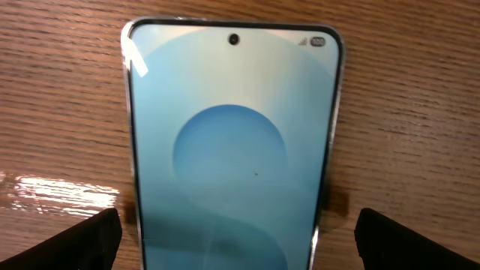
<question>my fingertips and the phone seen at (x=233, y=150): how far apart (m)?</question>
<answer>0.029 m</answer>
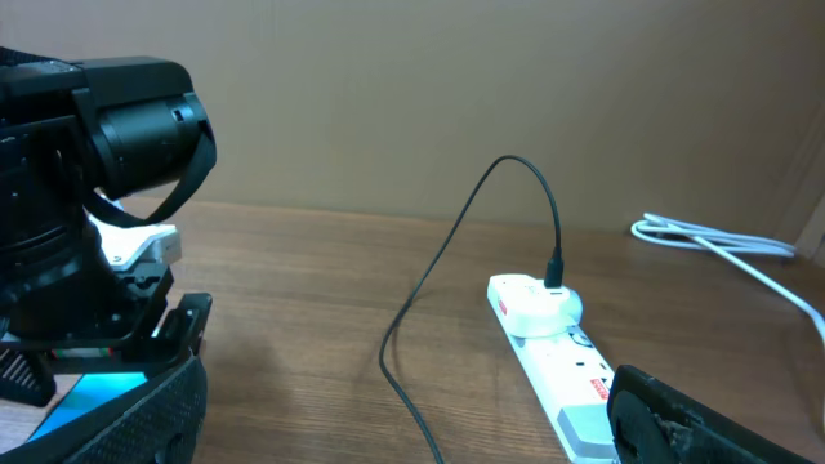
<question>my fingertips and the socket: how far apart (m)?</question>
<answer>0.265 m</answer>
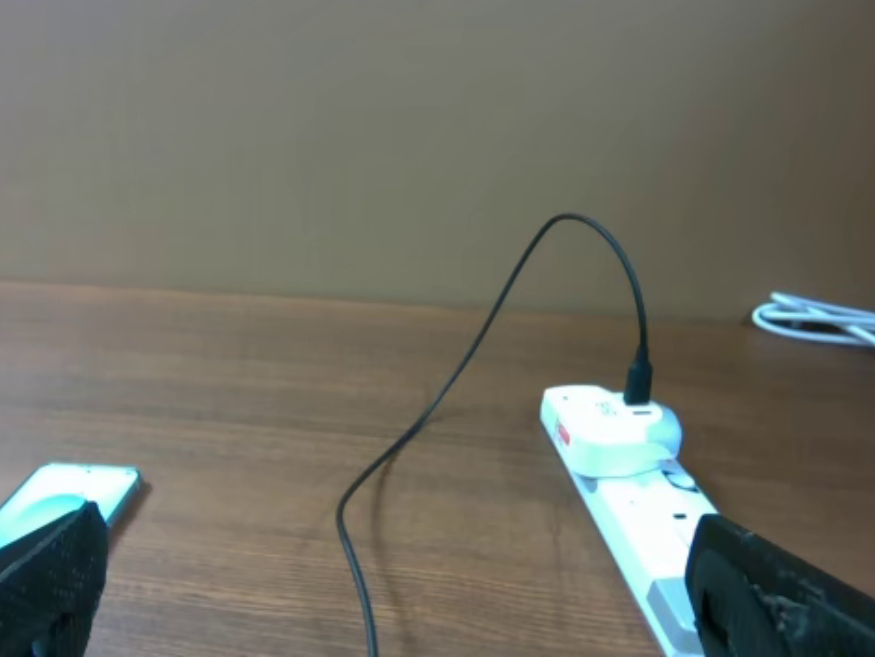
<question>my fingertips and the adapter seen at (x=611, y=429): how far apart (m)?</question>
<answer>0.285 m</answer>
